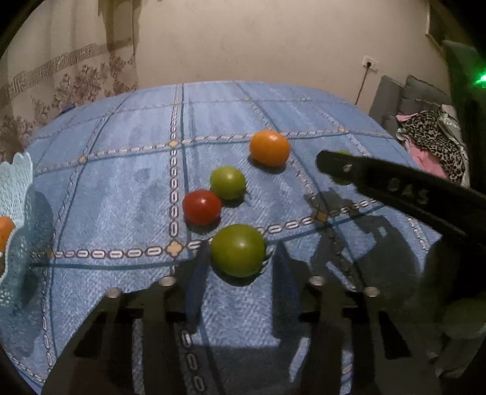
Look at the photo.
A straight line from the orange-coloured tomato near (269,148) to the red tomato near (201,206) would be 8.9cm long.
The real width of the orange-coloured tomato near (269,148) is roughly 4.2cm.
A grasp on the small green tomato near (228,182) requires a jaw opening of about 3.0cm.
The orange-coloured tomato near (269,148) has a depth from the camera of 17.3cm.
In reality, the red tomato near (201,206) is 2.9cm wide.
